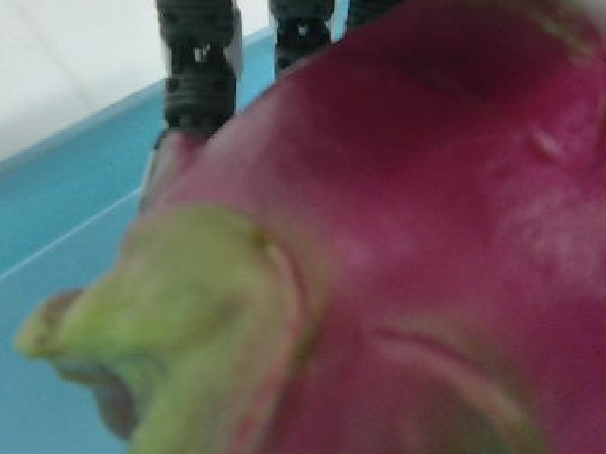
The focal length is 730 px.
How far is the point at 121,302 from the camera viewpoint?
8.6 centimetres

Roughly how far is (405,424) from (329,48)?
0.05 m

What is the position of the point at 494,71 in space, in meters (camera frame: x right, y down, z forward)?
(0.022, -0.018, 0.082)

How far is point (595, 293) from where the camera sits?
0.08m

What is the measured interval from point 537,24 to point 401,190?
25 millimetres

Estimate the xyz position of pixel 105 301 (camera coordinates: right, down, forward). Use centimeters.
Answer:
(-2.3, 0.9, 8.7)

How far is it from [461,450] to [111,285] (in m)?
0.04

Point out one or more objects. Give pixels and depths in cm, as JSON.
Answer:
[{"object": "fruit", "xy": [488, 325], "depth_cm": 7.7}]

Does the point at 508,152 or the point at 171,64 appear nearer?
the point at 508,152

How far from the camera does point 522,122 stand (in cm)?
8.1

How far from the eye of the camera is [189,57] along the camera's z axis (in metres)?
0.14

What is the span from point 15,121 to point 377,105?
0.26m

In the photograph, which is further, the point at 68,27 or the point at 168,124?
the point at 68,27

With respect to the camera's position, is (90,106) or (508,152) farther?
(90,106)

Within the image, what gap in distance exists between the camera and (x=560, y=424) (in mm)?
75

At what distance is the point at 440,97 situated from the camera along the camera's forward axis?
0.275 ft

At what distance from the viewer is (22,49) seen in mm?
322

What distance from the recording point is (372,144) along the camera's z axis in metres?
0.08
